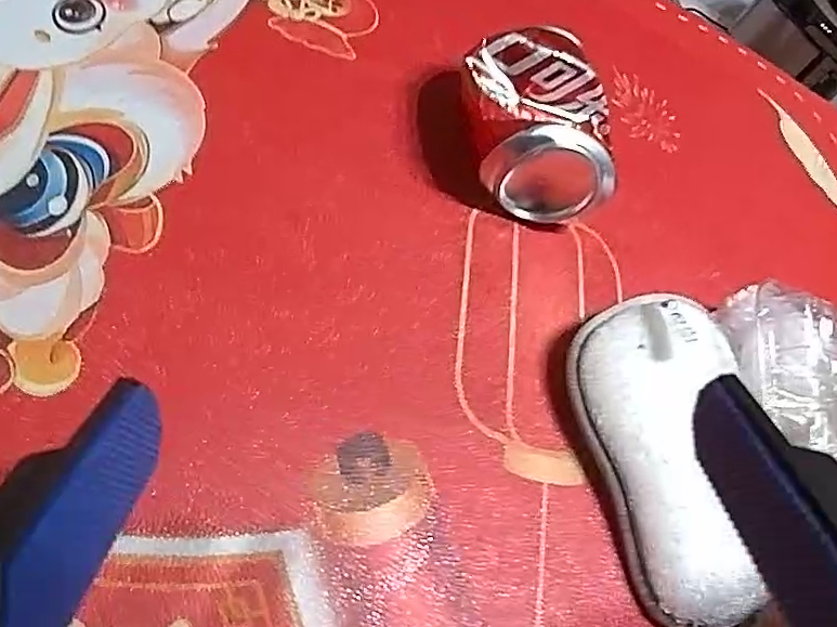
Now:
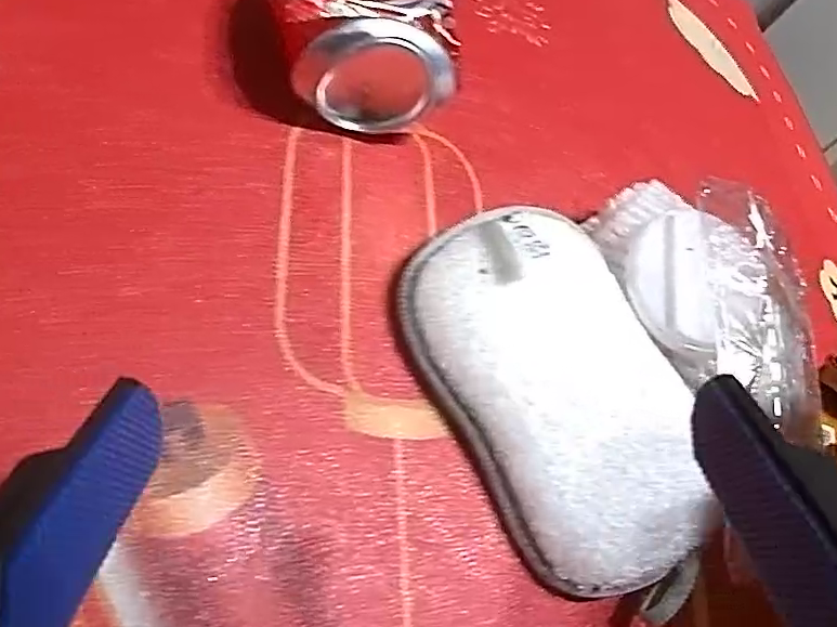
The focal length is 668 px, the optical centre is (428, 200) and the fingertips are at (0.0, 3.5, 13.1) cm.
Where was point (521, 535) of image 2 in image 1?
[637, 573]
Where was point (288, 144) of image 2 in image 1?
[467, 223]
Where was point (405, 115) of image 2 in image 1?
[570, 209]
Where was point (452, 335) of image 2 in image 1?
[610, 397]
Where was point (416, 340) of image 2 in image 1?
[579, 399]
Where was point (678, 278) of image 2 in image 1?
[778, 370]
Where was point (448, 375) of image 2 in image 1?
[602, 431]
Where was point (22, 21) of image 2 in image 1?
[232, 79]
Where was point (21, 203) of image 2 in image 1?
[233, 245]
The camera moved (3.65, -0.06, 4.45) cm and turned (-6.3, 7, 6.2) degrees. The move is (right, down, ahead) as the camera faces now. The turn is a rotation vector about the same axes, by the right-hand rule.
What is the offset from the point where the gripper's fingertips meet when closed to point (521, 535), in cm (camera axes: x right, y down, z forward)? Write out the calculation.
Same point in image 1: (637, 573)
Lens distortion: too large to triangulate
Depth ≈ 21.0 cm
Right of the camera ≈ 3.2 cm
Down from the camera ≈ 11.7 cm
Offset = (right, down, depth) - fingertips = (3.2, 11.7, 21.0) - (0.0, 3.5, 13.1) = (3.2, 8.2, 7.9) cm
Is that point where the fingertips would close? no
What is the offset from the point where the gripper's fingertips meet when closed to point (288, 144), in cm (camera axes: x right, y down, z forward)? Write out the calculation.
Same point in image 1: (467, 223)
Lens distortion: small
With the camera's turn undone = (467, 223) rotated by (6.3, -7, -6.2) degrees = (384, 150)
Disparity in x = 384 - 288 = 96 px
Pixels from centre = 384 - 428 = -44 px
Depth = (focal length · move right - pixels from centre · move ahead) / disparity = (668 · 3.65 - (-44) · 4.45) / 96 = (2438.2 - (-195.8)) / 96 = 2634 / 96 = 27.4 cm
Right of the camera = (x - centre x) · depth / focal length = (288 - 428) · 27.4 / 668 = -5.7 cm
Down from the camera = (y - centre y) · depth / focal length = (144 - 200) · 27.4 / 668 = -2.3 cm
Offset = (right, down, depth) - fingertips = (-5.7, -2.3, 27.4) - (0.0, 3.5, 13.1) = (-5.7, -5.8, 14.3) cm
Is that point where the fingertips would close? no
